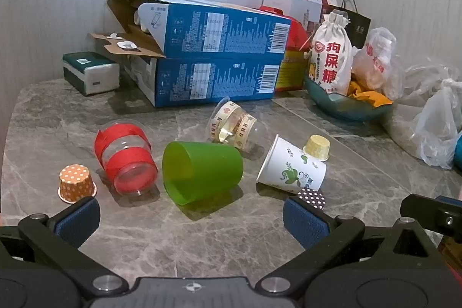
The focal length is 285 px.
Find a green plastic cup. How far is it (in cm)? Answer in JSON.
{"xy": [202, 171], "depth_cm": 29.4}
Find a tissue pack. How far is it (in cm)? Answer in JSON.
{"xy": [92, 73], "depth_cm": 53.9}
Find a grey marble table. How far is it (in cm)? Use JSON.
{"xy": [153, 237], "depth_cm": 27.4}
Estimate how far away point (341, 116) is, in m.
0.572
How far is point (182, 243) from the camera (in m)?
0.272
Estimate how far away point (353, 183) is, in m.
0.388
